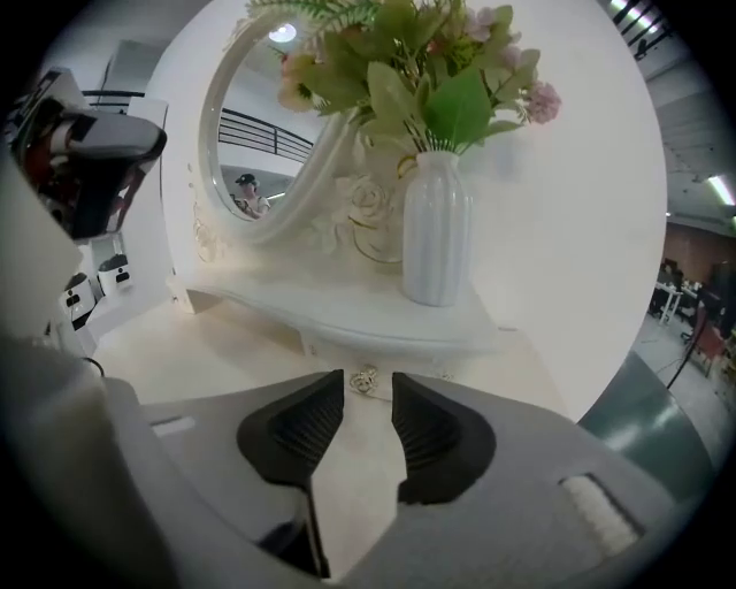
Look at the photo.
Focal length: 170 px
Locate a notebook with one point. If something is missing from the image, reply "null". null
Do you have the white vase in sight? Yes.
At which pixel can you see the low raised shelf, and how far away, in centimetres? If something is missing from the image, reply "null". column 344, row 307, 15.4cm
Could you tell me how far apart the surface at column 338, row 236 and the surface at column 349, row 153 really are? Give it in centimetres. 11.2cm.
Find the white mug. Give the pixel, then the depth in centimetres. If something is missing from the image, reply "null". null
